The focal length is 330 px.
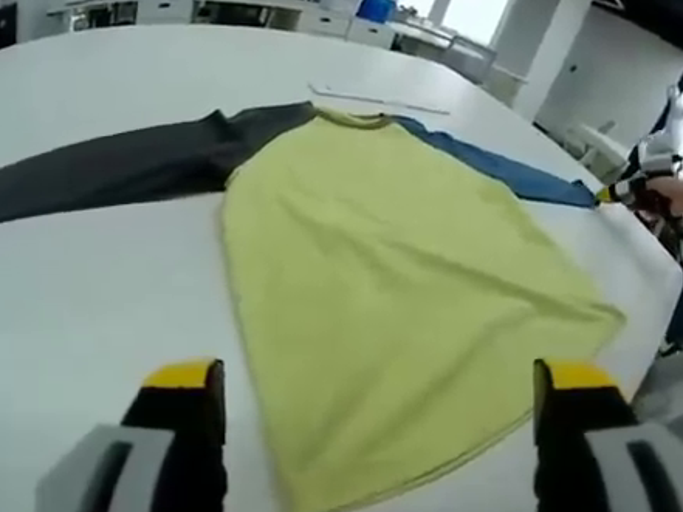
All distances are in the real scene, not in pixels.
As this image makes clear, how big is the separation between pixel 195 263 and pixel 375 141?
0.277 m

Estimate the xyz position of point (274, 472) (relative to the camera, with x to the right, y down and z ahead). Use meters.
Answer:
(-0.036, 0.108, 0.134)

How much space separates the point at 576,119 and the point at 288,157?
544.1 centimetres

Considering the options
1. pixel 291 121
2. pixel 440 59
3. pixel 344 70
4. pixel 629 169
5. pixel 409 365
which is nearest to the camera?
pixel 409 365

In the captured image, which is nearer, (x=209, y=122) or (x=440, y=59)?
(x=209, y=122)

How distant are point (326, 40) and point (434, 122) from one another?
588 millimetres

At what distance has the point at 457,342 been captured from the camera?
0.693 ft

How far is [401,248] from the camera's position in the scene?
0.861 ft

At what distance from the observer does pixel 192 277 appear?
0.656ft

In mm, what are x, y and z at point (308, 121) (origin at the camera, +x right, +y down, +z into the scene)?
(-43, -167, 385)

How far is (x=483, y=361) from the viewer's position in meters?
0.206

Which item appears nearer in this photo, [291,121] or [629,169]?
[291,121]

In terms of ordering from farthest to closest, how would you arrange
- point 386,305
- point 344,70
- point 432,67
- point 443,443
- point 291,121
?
point 432,67 > point 344,70 > point 291,121 > point 386,305 > point 443,443

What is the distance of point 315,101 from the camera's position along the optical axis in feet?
1.501

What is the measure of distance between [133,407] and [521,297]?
284 millimetres

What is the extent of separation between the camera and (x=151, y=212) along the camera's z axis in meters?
0.225

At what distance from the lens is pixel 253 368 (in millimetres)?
170

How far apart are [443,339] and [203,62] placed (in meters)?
0.592

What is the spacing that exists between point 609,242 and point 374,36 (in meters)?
2.460

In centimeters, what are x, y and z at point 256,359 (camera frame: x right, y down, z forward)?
(-4.9, 5.9, 17.4)

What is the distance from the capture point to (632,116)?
115.64 inches

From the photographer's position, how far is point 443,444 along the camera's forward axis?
160mm

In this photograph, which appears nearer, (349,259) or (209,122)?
(349,259)
